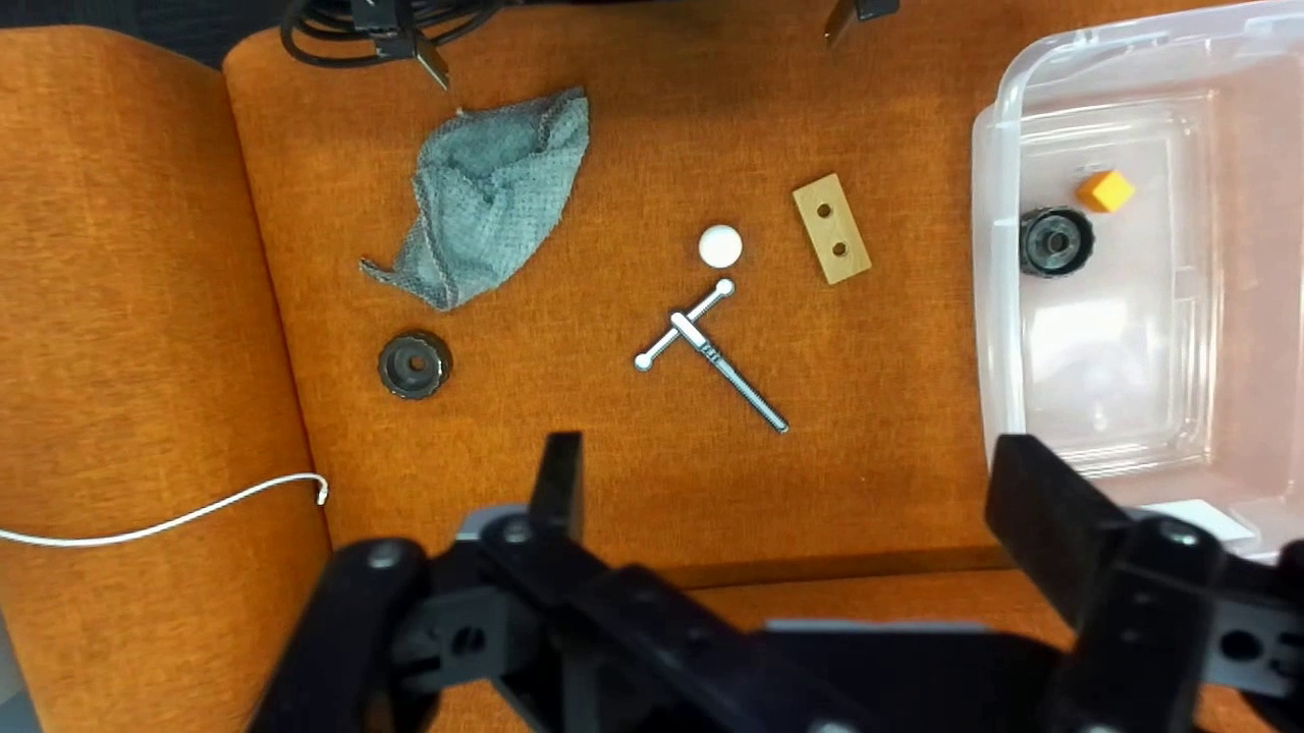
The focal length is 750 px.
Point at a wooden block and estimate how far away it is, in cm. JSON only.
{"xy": [832, 228], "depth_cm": 65.3}
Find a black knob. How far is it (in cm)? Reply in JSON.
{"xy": [1056, 240], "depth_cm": 63.2}
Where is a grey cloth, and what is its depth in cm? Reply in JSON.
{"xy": [498, 194], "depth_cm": 63.2}
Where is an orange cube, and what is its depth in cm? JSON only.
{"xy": [1105, 191], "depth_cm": 61.9}
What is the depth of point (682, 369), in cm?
68.9
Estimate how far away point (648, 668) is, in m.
0.083
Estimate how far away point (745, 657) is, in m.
0.082
